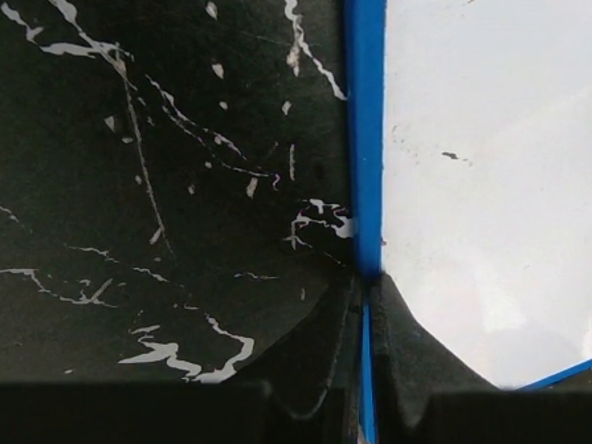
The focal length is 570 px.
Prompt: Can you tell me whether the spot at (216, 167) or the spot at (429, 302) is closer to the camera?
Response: The spot at (216, 167)

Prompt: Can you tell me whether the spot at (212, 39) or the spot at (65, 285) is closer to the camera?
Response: The spot at (212, 39)

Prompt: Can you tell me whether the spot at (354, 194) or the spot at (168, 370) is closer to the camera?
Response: The spot at (354, 194)

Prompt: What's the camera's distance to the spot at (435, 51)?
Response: 0.101 meters

